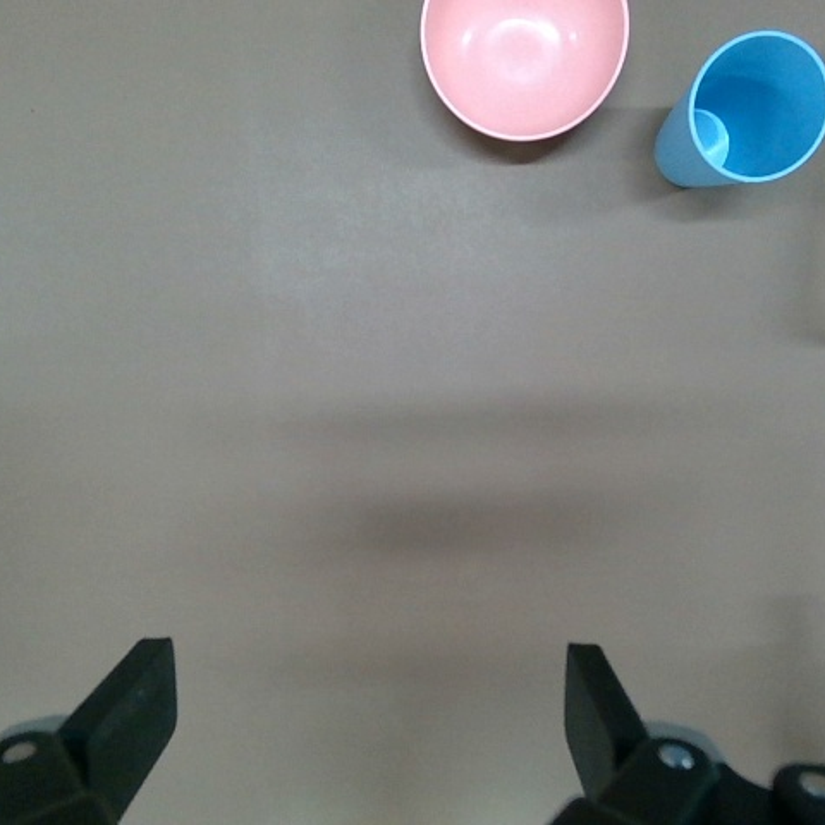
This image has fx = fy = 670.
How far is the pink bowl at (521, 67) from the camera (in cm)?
44.0
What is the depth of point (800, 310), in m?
0.508
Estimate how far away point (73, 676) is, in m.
0.575
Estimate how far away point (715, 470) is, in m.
0.530
